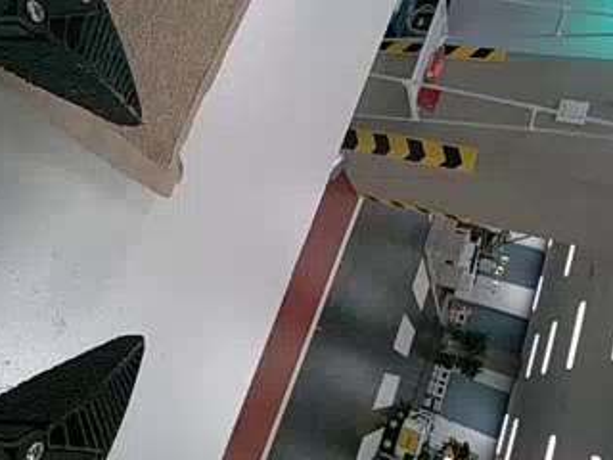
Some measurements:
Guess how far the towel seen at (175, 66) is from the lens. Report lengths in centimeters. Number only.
24.4

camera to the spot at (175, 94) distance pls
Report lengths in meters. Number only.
0.250

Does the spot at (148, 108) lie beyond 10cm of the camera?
yes

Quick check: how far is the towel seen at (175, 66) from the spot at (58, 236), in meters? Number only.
0.116

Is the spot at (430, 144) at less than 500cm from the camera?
yes

